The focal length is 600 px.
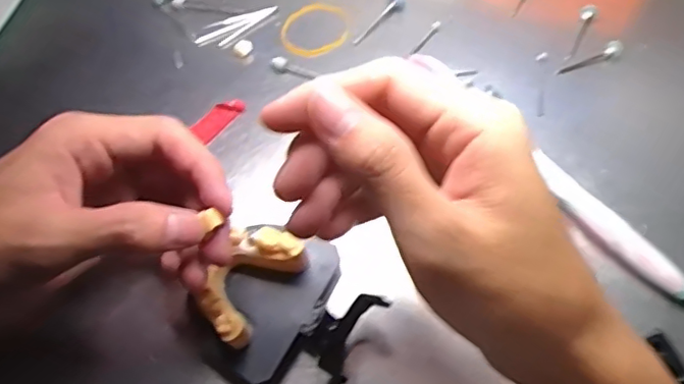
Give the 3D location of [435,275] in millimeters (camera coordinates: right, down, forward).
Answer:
(27, 24, 171)

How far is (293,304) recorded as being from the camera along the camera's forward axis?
28.5cm

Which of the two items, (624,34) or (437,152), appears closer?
(437,152)

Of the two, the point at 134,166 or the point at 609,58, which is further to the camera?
the point at 609,58

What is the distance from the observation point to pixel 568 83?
1.161ft

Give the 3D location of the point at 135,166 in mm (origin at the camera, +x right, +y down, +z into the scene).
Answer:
(-86, -11, 255)

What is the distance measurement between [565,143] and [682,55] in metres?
0.109

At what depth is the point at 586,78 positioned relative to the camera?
35.6 centimetres

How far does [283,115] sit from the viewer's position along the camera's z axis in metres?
0.192

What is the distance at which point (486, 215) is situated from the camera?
17.3 cm

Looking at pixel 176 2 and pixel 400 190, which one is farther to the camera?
pixel 176 2

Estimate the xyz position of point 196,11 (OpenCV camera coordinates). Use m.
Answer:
(-0.096, -0.119, 0.401)

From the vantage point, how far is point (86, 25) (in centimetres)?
41.2

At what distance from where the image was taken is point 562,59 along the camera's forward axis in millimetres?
360

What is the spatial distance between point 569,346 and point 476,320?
2.8 cm

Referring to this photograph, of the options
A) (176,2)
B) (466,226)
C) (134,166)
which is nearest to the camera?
(466,226)

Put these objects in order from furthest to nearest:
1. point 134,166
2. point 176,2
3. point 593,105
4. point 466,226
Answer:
1. point 176,2
2. point 593,105
3. point 134,166
4. point 466,226

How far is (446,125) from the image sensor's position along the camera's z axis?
18.4 centimetres

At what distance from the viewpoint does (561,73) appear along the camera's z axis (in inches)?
14.05

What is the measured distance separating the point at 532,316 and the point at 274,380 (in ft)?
0.470

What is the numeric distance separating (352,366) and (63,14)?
1.045 feet

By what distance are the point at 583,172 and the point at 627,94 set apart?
69 millimetres

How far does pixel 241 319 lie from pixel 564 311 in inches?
5.64
